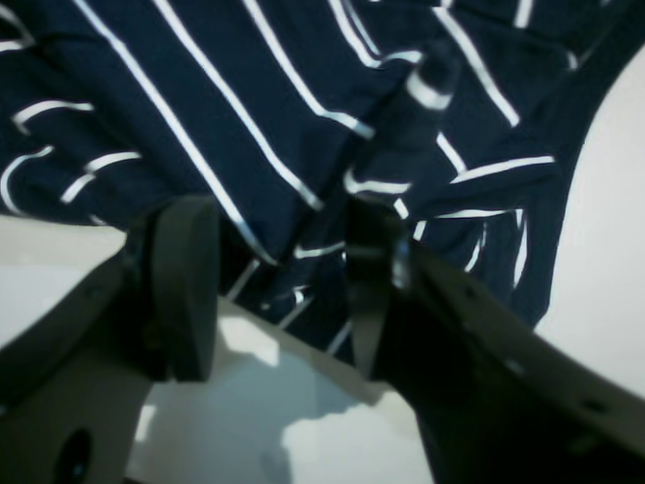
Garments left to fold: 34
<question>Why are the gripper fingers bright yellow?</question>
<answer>They aren't yellow; the gripper fingers are black or very dark.</answer>
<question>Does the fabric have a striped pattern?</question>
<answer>Yes, it does.</answer>
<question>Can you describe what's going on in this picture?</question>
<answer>A crumpled piece of dark cloth with thin pale lines lies on a light surface. Two dark, blurry gripper fingers reach in from the bottom of the view, close to the cloth's lower edge.</answer>
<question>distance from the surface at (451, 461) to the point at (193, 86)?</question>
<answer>about 14.9 cm</answer>
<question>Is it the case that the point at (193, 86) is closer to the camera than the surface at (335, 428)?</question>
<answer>yes</answer>
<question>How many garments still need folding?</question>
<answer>34 garments</answer>
